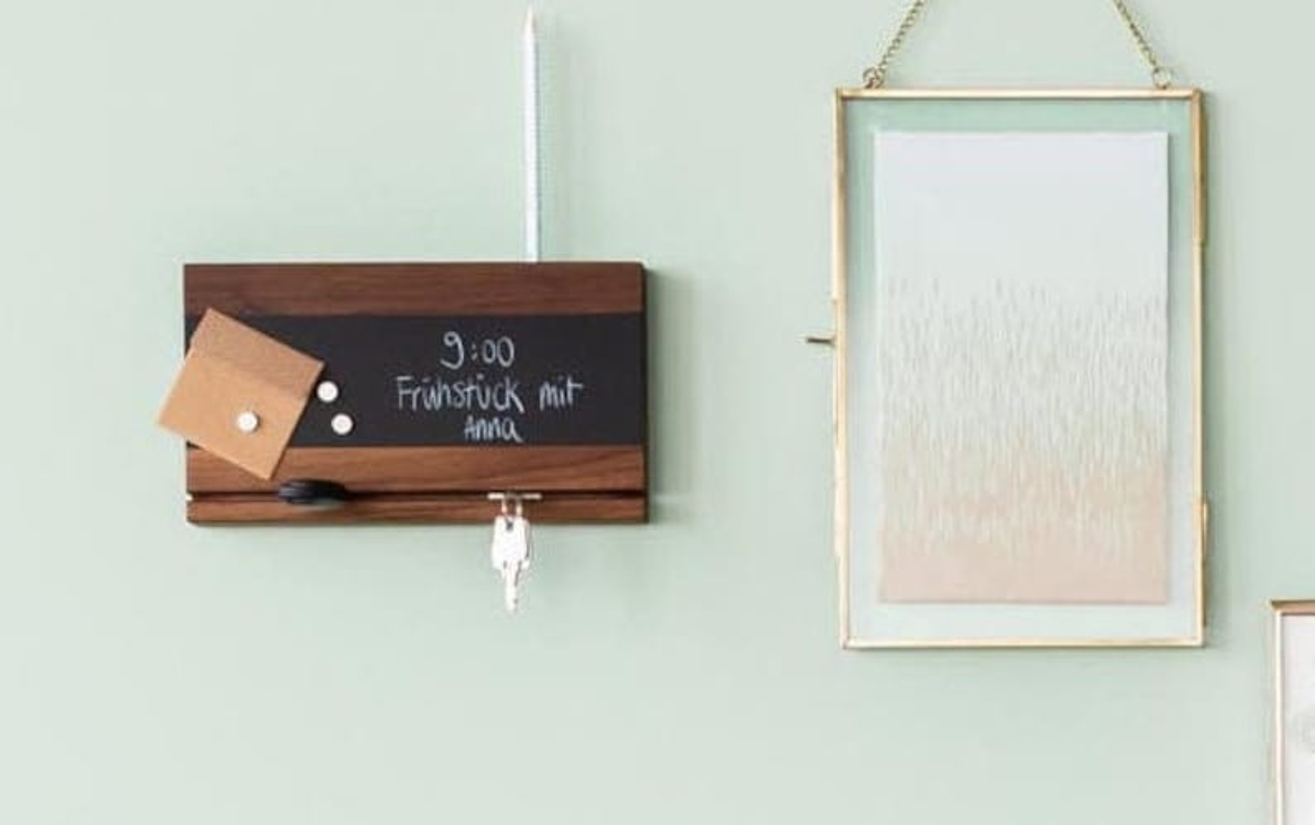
(1) Where along the depth axis is the wooden key board at (x=443, y=386), counting from the camera? Use m.
Solution: 1.73 meters
(2) Can you tell how far the spot at pixel (x=27, y=303) is from the camera? Use m.
Solution: 1.76 meters
(3) Straight-line distance, the wooden key board at (x=443, y=386) to the brass picture frame at (x=1188, y=352)? Use m.
Solution: 0.45 meters
